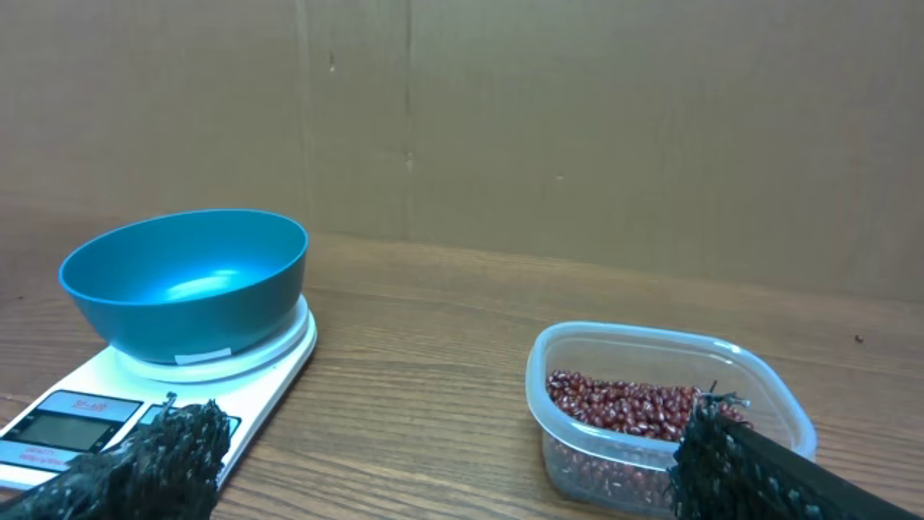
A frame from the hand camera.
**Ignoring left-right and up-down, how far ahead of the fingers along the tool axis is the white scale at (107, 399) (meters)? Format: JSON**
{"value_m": 0.178}

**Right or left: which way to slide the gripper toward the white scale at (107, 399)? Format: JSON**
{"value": "left"}

